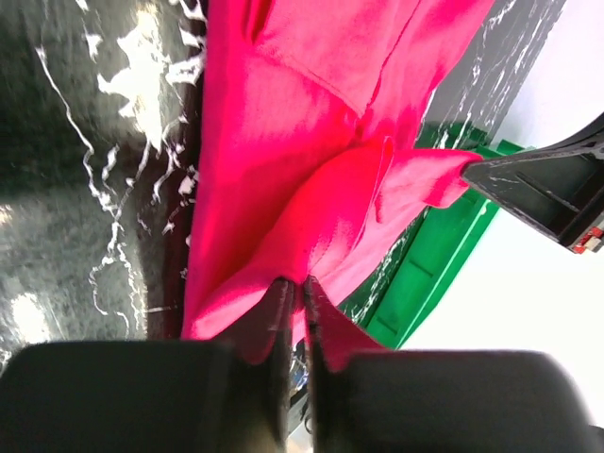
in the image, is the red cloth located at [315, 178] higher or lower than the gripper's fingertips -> The red cloth located at [315, 178] is higher in the image.
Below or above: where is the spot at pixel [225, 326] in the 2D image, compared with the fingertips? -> In the 2D image, the spot at pixel [225, 326] is below the fingertips.
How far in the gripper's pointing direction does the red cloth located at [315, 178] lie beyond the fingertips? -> About 0.059 m along the axis.
